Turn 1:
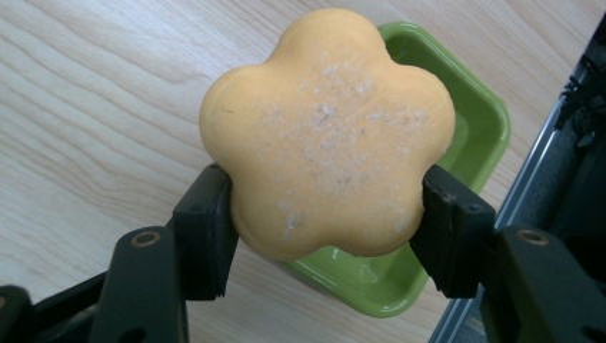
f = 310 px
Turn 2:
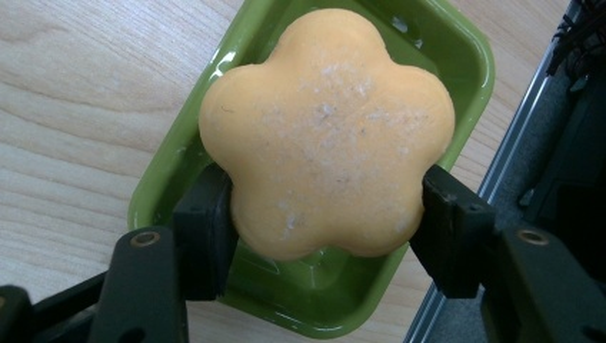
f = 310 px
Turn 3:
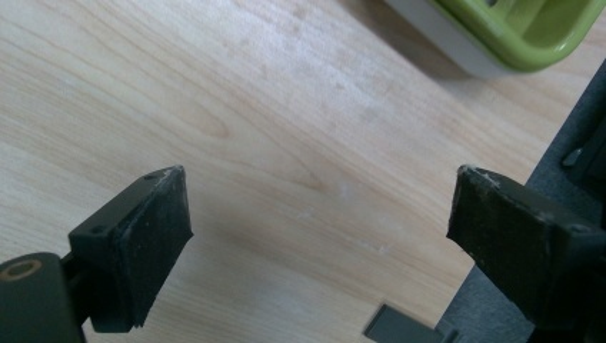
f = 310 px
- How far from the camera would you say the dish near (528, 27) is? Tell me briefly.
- Approximately 131 millimetres.
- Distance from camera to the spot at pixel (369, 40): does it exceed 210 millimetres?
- no
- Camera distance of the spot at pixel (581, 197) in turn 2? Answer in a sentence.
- The spot at pixel (581, 197) in turn 2 sits about 838 millimetres away.
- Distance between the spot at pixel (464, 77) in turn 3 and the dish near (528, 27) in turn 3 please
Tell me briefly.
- Roughly 30 millimetres in a straight line.
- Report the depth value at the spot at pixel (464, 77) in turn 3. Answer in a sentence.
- I'd estimate 148 millimetres.
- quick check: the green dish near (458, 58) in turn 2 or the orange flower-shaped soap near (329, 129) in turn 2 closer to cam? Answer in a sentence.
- The orange flower-shaped soap is closer.
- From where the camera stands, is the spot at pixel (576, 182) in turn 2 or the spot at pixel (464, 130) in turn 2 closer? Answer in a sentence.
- The nearer one is the spot at pixel (464, 130) in turn 2.
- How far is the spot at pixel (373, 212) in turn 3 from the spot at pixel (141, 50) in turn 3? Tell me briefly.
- Just about 123 millimetres.
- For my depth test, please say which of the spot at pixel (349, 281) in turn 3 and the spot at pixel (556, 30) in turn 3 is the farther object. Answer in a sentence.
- That's the spot at pixel (349, 281) in turn 3.
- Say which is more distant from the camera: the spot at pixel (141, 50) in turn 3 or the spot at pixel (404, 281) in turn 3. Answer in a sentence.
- The farther one is the spot at pixel (404, 281) in turn 3.
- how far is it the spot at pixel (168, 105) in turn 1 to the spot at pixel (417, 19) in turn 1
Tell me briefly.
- Looks like 148 millimetres.
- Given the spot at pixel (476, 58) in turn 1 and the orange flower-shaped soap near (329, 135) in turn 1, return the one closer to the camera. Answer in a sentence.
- It's the orange flower-shaped soap near (329, 135) in turn 1.
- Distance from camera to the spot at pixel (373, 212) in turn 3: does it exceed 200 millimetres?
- no
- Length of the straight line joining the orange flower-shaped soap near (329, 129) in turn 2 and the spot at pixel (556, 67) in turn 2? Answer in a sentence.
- I get 1234 millimetres.
